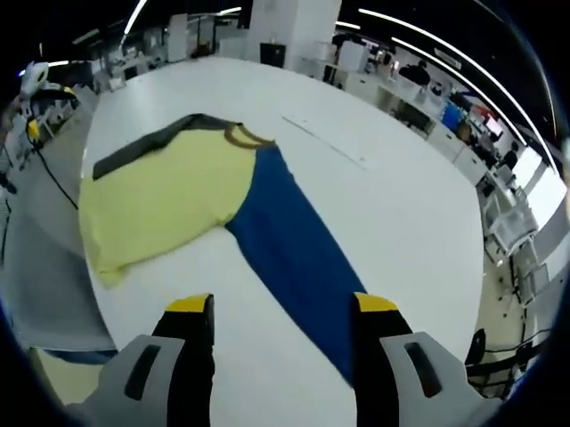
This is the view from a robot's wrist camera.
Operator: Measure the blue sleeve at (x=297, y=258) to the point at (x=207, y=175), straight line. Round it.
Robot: 0.21m
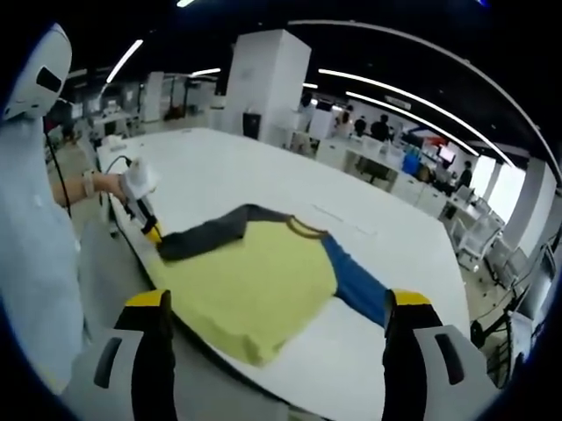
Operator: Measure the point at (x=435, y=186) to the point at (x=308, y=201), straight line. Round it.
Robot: 2.27m
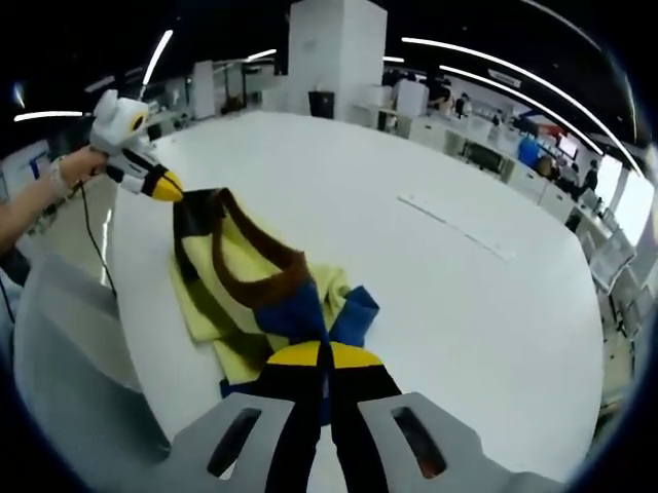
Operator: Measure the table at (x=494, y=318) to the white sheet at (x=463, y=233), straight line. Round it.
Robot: 0.20m
